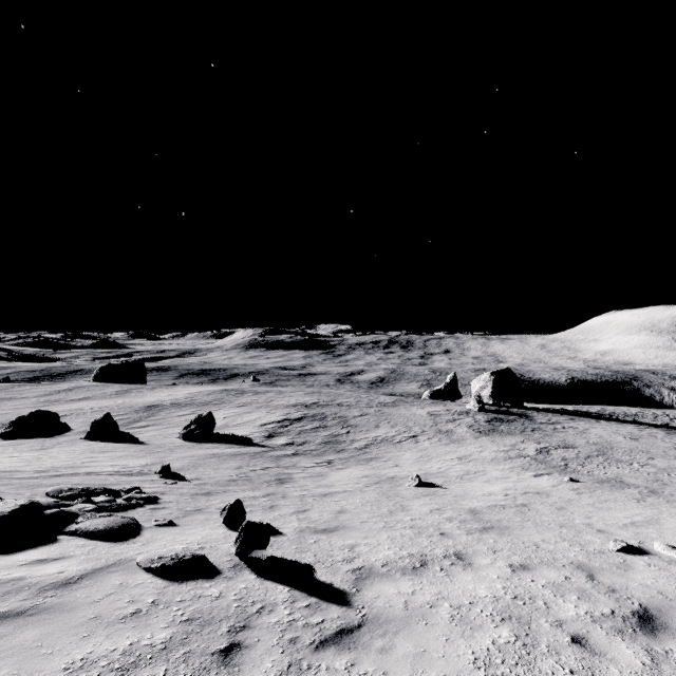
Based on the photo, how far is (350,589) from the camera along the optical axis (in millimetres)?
5344

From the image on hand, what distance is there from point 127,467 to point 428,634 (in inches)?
674

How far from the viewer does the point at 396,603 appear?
494 centimetres

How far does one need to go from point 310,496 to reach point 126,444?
19.9 metres

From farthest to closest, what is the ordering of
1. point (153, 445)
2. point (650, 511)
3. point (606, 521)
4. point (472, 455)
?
point (153, 445), point (472, 455), point (650, 511), point (606, 521)

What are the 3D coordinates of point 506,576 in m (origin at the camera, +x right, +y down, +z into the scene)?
(2.95, 4.17, 5.92)

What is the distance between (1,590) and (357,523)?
6.86 meters

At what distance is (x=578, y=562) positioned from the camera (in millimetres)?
6574

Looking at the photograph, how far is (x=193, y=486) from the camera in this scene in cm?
1316

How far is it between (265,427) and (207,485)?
18633mm

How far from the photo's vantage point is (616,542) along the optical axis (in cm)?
736

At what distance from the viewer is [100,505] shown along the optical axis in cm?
923

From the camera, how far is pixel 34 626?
12.5 ft

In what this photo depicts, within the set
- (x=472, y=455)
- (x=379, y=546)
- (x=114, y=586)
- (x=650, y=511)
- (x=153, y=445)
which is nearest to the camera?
(x=114, y=586)

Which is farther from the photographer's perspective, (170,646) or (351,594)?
(351,594)

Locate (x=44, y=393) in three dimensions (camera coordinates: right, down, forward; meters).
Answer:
(-56.69, 10.73, 65.38)

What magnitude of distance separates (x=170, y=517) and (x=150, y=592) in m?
4.74

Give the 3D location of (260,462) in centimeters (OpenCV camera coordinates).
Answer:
(-447, 714, 1945)

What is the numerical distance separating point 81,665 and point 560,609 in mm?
5909

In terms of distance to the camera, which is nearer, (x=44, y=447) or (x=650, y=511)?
(x=650, y=511)

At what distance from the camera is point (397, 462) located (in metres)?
20.1

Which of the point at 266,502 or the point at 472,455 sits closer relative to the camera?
the point at 266,502

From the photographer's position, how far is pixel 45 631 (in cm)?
376
